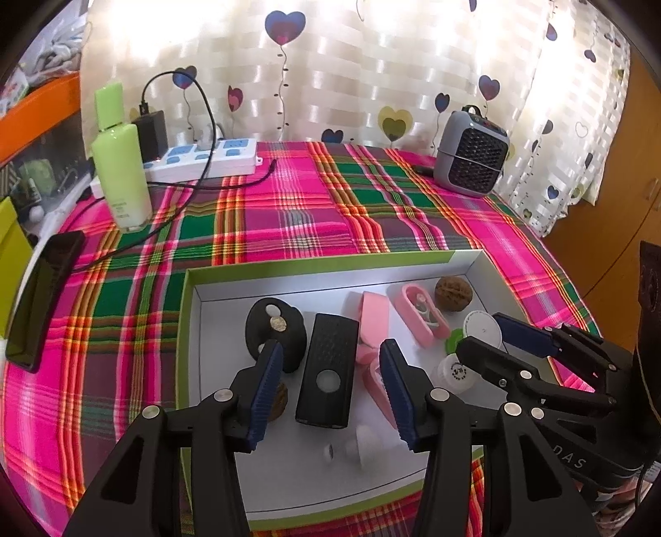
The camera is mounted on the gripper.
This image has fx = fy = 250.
the spot at (321,500) depth:
10.0 centimetres.
the spot at (320,207) depth:
26.4 centimetres.
the spot at (416,410) depth:
7.0 centimetres.
the spot at (201,162) depth:
25.8 centimetres.
the spot at (239,75) depth:
29.5 centimetres.
the spot at (320,261) depth:
16.8 centimetres.
camera depth of the spot at (285,122):
38.1 centimetres.
real distance the spot at (320,207) to the spot at (320,261):
11.7 centimetres.
